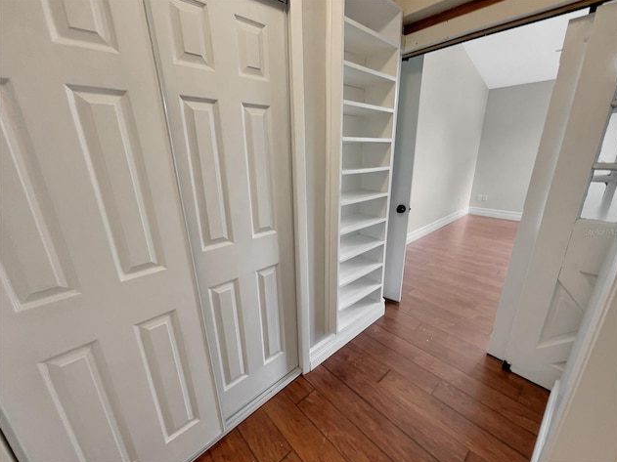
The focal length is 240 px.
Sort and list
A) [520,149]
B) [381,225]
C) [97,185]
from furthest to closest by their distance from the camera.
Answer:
1. [520,149]
2. [381,225]
3. [97,185]

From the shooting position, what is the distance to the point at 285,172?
122 cm

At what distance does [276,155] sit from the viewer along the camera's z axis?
117cm

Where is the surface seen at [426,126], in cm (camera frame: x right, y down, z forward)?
(172, -152, 351)

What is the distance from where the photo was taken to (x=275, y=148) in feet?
3.80

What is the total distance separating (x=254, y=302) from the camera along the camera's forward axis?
1.27m

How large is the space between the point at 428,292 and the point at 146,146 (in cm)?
267

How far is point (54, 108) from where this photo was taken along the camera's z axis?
0.65m

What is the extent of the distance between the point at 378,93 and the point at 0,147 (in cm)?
187

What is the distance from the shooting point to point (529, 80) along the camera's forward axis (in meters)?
4.46

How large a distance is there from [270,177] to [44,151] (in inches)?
29.2

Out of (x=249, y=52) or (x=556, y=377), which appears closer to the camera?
(x=249, y=52)

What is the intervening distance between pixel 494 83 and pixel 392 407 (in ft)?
20.0

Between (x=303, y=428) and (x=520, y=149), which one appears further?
(x=520, y=149)

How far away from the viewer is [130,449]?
0.96 meters

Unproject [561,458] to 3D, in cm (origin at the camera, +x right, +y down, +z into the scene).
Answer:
(75, 68, 71)

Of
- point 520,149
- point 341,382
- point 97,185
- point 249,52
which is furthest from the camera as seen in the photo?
point 520,149

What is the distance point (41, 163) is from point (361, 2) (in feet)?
5.51

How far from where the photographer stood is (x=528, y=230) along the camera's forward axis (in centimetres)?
145

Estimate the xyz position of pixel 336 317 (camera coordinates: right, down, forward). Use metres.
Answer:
(0.19, 0.58, 1.60)

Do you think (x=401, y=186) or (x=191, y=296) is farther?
(x=401, y=186)

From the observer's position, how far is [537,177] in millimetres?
1370

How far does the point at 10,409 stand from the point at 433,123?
4.57 m
